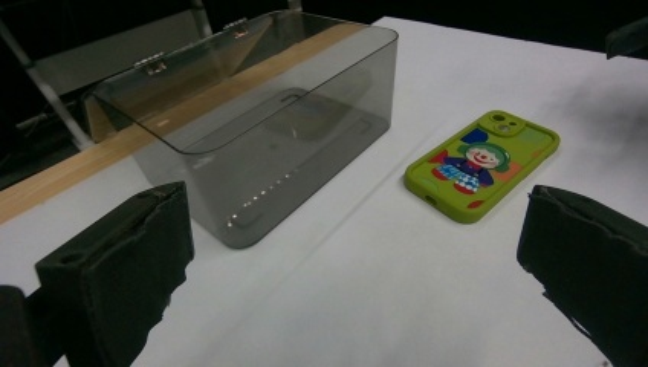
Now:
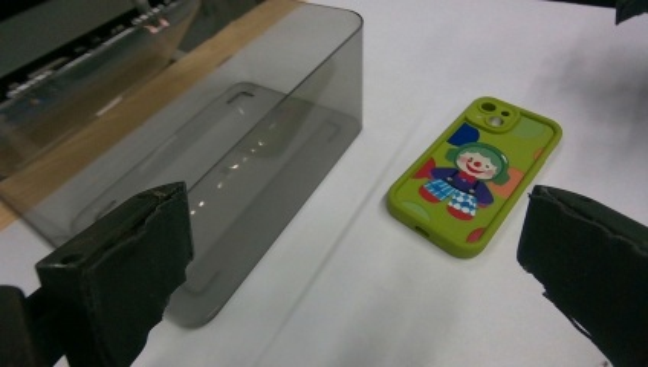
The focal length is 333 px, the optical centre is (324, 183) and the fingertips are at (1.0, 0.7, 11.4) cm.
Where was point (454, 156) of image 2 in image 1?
[465, 150]
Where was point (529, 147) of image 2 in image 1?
[530, 149]
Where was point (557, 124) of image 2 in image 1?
[556, 134]
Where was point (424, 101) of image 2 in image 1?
[444, 112]
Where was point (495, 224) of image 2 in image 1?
[493, 198]
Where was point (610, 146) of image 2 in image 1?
[603, 156]
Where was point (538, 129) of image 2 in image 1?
[539, 136]
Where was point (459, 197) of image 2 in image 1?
[465, 178]
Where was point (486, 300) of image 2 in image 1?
[480, 254]
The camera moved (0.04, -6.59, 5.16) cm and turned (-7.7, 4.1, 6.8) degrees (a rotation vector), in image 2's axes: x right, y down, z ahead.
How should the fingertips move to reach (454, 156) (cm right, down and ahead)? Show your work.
Match in image 1: (465, 150)
Lens distortion: small
With the camera's turn undone = (465, 150) rotated by (7.7, -4.1, -6.8) degrees = (433, 90)
Shift in y = 90 - 156 = -66 px
Pixels from centre = 90 - 183 = -93 px
Depth = (focal length * move down - pixels from centre * move ahead) / shift = (333 * (-6.59) - (-93) * 5.16) / (-66) = (-2194.47 - (-479.88)) / (-66) = -1714.59 / (-66) = 26.0 cm
Right of the camera = (x - centre x) * depth / focal length = (454 - 324) * 26.0 / 333 = 10.2 cm
Down from the camera = (y - centre y) * depth / focal length = (156 - 183) * 26.0 / 333 = -2.1 cm
From the fingertips = (right, down, depth) - fingertips = (10.2, -2.1, 26.0) - (1.0, 0.7, 11.4) = (9.2, -2.8, 14.6) cm
Between the fingers? no
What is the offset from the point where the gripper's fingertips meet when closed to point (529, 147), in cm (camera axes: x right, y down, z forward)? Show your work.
Match in image 1: (530, 149)
Lens distortion: small
With the camera's turn undone = (530, 149) rotated by (7.7, -4.1, -6.8) degrees = (496, 83)
Shift in y = 83 - 147 = -64 px
Pixels from centre = 83 - 183 = -100 px
Depth = (focal length * move down - pixels from centre * move ahead) / shift = (333 * (-6.59) - (-100) * 5.16) / (-64) = (-2194.47 - (-516)) / (-64) = -1678.47 / (-64) = 26.2 cm
Right of the camera: about 16.3 cm
Down from the camera: about -2.9 cm
From the fingertips = (right, down, depth) - fingertips = (16.3, -2.9, 26.2) - (1.0, 0.7, 11.4) = (15.3, -3.6, 14.8) cm
Between the fingers? no
